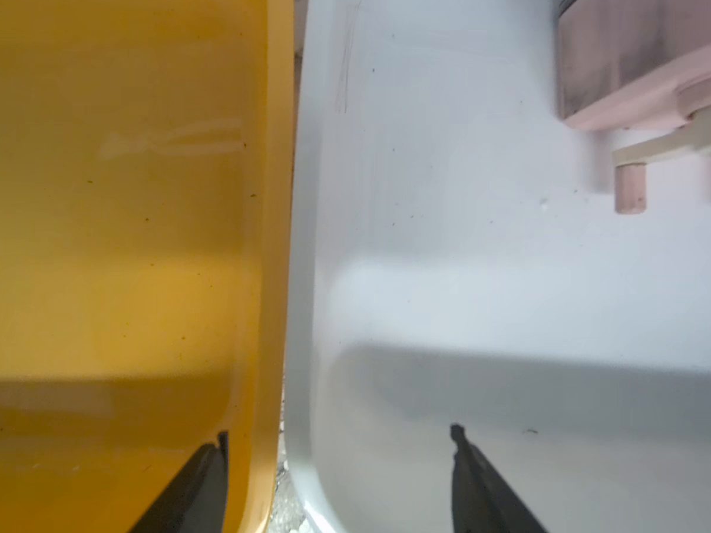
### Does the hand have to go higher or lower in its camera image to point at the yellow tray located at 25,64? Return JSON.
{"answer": "up"}

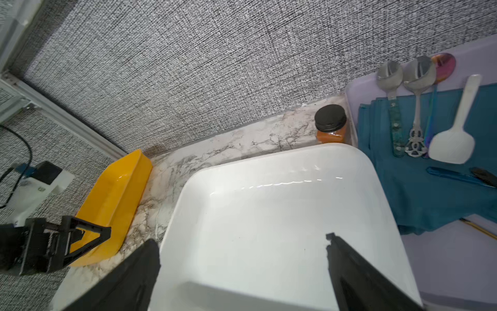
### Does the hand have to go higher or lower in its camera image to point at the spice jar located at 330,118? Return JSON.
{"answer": "up"}

